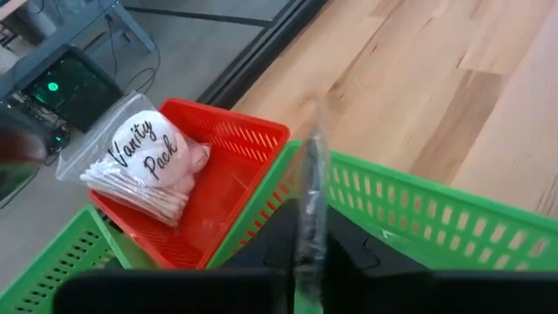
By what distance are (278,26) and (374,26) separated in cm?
11.4

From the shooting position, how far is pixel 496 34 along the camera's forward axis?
237 millimetres

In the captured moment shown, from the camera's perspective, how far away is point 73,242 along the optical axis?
0.23 metres

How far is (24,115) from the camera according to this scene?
229.6 centimetres

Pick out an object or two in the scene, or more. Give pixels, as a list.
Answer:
- slim clear-wrapped toiletry [310, 188]

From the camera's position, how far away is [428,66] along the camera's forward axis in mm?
247

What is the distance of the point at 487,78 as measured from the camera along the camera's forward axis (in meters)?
0.22

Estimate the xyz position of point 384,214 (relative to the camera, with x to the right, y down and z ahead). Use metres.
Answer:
(0.063, 0.033, 0.170)

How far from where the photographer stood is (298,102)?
0.934 ft

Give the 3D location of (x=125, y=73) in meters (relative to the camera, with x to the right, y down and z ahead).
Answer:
(-1.478, -0.821, 2.674)

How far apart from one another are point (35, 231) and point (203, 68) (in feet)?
5.29

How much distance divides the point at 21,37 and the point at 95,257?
3.24 metres

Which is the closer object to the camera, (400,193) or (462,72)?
(400,193)

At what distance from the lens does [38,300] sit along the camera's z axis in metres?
0.22

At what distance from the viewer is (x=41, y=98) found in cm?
209.8

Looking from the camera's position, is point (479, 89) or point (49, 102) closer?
point (479, 89)

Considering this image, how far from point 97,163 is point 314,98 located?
195mm

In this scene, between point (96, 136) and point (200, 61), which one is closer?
point (96, 136)
